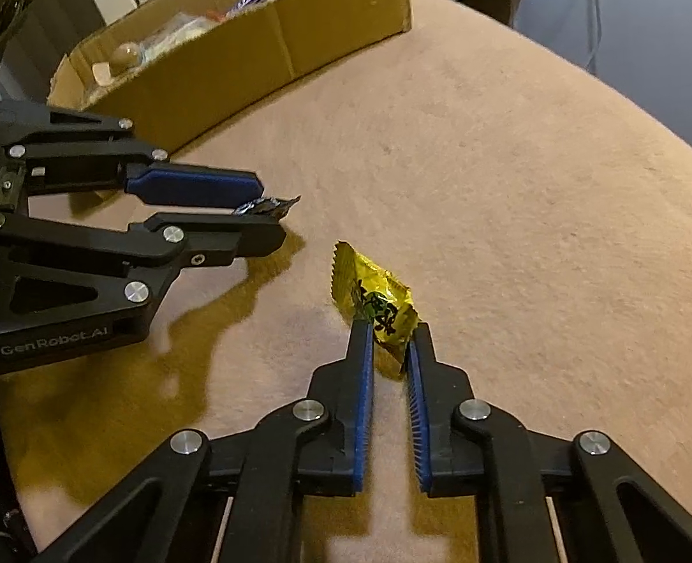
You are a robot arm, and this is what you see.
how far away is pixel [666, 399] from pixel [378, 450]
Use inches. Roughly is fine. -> About 4 in.
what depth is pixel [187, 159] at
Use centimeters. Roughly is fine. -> About 21 cm.
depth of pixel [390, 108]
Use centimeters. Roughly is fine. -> About 20 cm.
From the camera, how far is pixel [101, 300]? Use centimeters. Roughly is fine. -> About 9 cm.
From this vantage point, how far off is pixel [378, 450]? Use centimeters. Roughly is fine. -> About 12 cm.
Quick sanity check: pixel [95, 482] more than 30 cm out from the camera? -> No.
